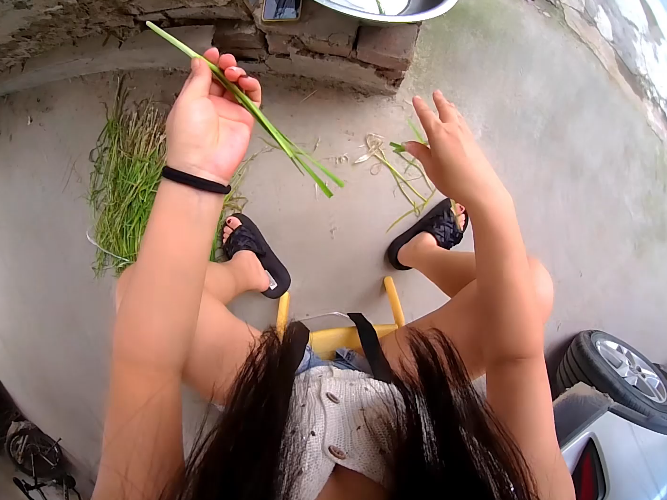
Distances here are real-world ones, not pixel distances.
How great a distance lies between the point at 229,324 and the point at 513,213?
38.0cm

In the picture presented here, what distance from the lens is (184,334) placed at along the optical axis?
23.8 centimetres

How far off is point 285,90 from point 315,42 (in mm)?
218

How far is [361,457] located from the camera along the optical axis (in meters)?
0.205

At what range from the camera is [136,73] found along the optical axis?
63.6 centimetres

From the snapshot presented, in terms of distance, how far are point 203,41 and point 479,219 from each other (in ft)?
1.943

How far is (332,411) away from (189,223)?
22.6 cm

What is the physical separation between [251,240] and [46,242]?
103.9cm

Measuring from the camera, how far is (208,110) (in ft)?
0.613

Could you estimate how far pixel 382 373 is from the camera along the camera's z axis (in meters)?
0.407

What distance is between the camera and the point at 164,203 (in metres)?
0.191

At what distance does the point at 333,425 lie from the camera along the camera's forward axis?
9.68 inches

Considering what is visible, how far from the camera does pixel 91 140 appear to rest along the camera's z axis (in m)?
0.687

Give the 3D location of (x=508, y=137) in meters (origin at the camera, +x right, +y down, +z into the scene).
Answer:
(0.525, -0.325, 0.696)

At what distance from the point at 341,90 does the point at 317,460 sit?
0.751 m

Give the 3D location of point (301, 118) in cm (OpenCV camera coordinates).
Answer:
(-7.5, -33.8, 68.7)

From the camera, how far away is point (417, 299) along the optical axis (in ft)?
2.616

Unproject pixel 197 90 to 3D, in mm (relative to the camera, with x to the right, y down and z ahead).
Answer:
(-105, -128, 186)
